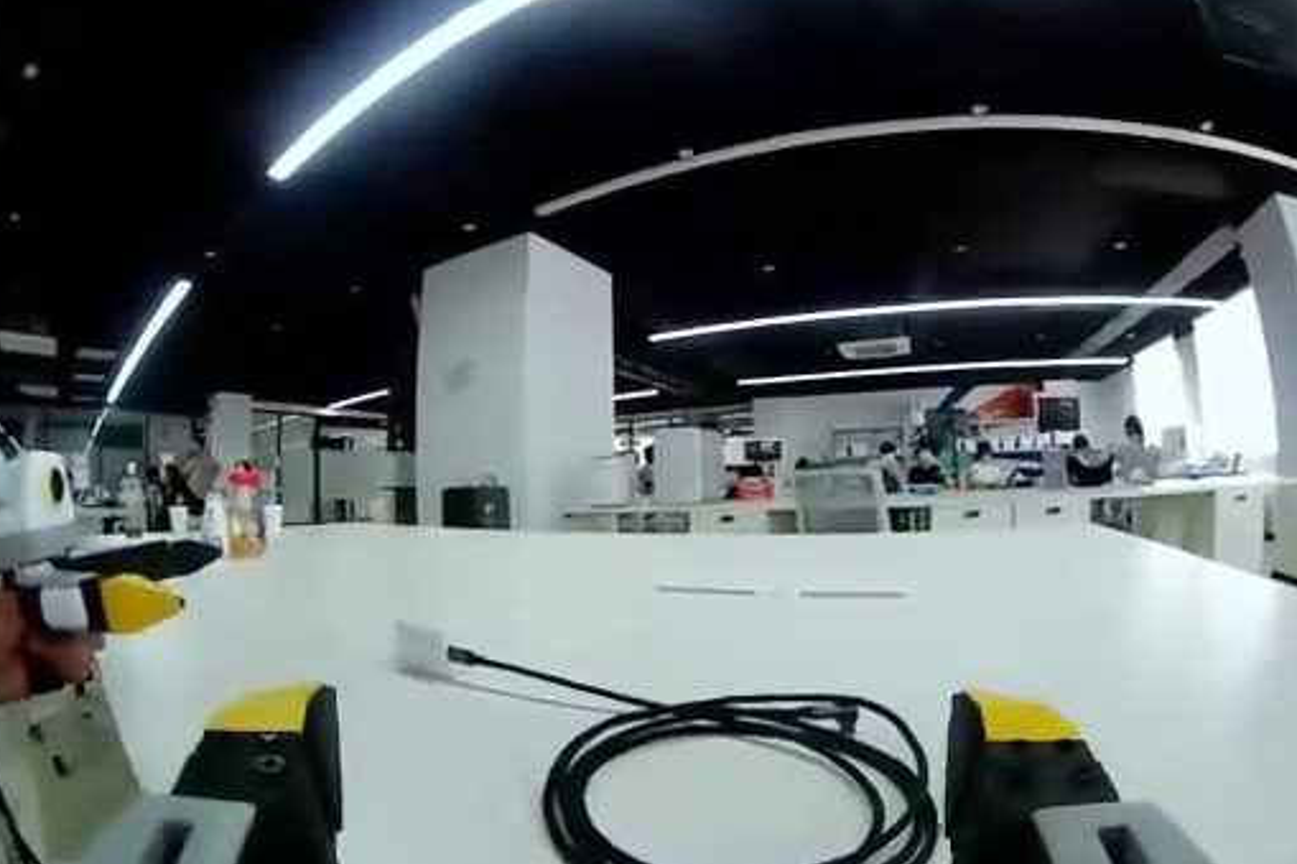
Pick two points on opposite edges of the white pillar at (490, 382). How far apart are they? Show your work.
True size ≈ 144.3 cm
Endpoints: (419, 382), (612, 382)
Size in the image = 612 − 419 = 193 px
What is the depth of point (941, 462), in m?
5.35
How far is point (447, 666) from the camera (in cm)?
35.9
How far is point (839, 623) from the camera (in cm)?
44.2
